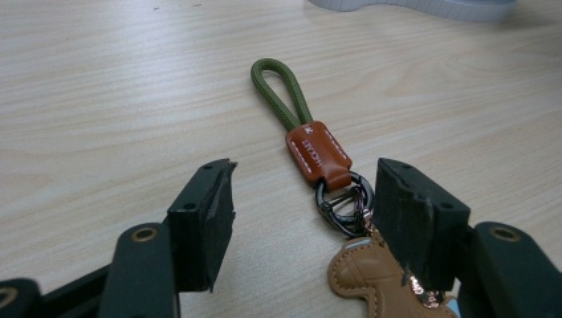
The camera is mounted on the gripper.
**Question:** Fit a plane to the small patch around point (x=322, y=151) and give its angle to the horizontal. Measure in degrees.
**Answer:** roughly 8 degrees

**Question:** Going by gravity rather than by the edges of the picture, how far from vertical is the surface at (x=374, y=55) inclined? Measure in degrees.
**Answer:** roughly 90 degrees

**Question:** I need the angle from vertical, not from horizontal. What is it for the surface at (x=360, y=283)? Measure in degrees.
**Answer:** roughly 64 degrees

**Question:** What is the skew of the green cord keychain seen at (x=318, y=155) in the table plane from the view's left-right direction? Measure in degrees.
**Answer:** roughly 68 degrees

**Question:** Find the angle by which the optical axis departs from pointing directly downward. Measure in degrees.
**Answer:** roughly 38 degrees

